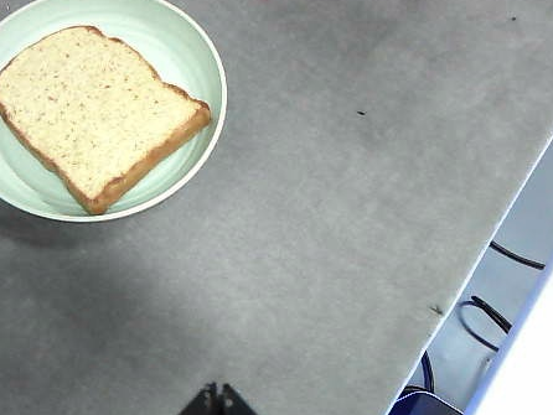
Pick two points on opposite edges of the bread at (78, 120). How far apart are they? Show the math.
Physical span ≈ 10.8 cm
Opposite edges: (39, 158), (143, 59)
Apparent span = √((143 - 39)² + (158 - 59)²) = 144 px
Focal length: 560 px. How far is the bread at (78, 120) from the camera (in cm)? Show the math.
Depth = focal length · physical span / apparent span = 560 · 10.8 / 144 = 42.0 cm
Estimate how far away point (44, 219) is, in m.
0.412
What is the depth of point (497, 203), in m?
0.405
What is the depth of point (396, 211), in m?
0.406
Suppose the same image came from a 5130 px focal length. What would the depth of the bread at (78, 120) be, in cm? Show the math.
Depth = focal length · physical span / apparent span = 5130 · 10.8 / 144 = 384.8 cm
